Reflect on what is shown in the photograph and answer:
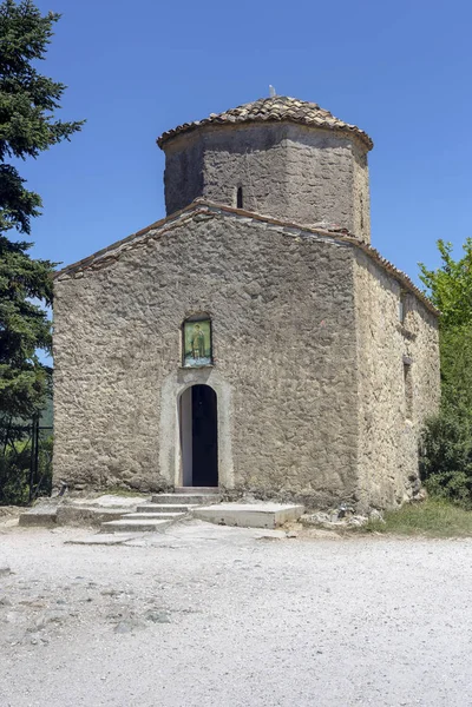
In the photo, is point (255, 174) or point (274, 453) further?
point (255, 174)

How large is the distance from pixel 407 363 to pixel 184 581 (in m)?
8.95

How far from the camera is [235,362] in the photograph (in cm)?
1306

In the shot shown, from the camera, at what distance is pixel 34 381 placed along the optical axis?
1540 centimetres

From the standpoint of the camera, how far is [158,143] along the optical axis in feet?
55.4

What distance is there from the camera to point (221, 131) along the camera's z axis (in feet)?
52.0

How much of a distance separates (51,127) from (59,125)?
0.18 meters

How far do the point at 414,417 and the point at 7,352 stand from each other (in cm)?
836

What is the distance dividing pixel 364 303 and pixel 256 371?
2.10 m

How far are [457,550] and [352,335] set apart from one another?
12.4 ft

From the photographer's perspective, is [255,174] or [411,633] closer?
[411,633]

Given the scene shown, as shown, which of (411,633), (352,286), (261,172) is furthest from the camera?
(261,172)

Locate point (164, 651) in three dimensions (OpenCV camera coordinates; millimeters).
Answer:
(-506, 2112, 5520)

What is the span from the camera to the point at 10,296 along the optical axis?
16.2 meters

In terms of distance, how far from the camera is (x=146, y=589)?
7.30 metres

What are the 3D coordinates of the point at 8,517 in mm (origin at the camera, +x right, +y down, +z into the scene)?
(-4039, 2927, 13844)

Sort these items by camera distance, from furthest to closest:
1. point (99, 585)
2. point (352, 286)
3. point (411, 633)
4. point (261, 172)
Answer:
point (261, 172) → point (352, 286) → point (99, 585) → point (411, 633)

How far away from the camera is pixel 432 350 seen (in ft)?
59.0

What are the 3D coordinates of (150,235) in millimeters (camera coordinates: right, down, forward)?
(-1535, -2128, 13969)

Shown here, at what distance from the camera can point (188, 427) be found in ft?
45.2

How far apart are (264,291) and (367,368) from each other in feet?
6.93

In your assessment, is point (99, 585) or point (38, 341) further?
point (38, 341)

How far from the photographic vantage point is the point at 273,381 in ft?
41.7
